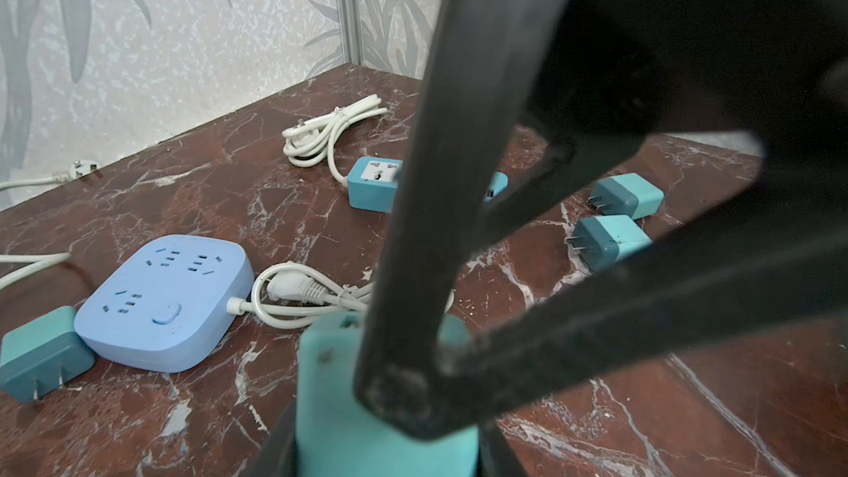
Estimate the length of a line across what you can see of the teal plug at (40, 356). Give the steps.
Actual size ≈ 5.0 cm
Opposite edges: (25, 324), (56, 388)
Size in pixels = √((56 - 25)² + (388 - 324)²) = 71 px
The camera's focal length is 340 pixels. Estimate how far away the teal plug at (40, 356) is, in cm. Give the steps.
Distance from the camera = focal length × actual size / size in pixels = 340 × 5.0 / 71 = 23.9 cm
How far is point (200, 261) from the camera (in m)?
0.27
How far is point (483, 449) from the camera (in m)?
0.08
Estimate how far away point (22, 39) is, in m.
0.38
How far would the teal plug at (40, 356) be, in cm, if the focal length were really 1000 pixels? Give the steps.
Distance from the camera = focal length × actual size / size in pixels = 1000 × 5.0 / 71 = 70.4 cm
